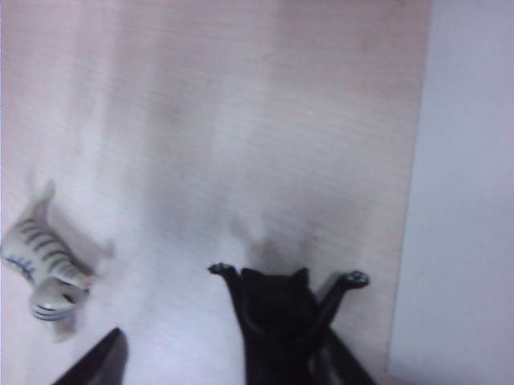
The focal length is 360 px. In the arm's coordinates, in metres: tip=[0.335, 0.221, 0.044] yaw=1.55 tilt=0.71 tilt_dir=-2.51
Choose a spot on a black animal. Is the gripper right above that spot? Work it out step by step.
Black animal: at (283, 321)
Going straight down, the gripper lands at: (242, 324)
Error right in the picture ≈ 0.017 m
Error up in the picture ≈ 0.006 m
Picture right, in the arm's axes = (cos(yaw), sin(yaw)) = (cos(1.55), sin(1.55)) = (0.021, 1.000)
Picture up, in the arm's axes = (-sin(yaw), cos(yaw)) = (-1.000, 0.021)
Move = error right · picture right + error up · picture up = 0.017 · (0.021, 1.000) + 0.006 · (-1.000, 0.021) = (-0.006, 0.017) m
New position = tip + move = (0.335, 0.221) + (-0.006, 0.017) = (0.329, 0.238) m
Distance to move = √((-0.006)² + 0.017²) = 0.018 m
Lined up (within 0.02 m)? 0.018 < 0.02, so yes
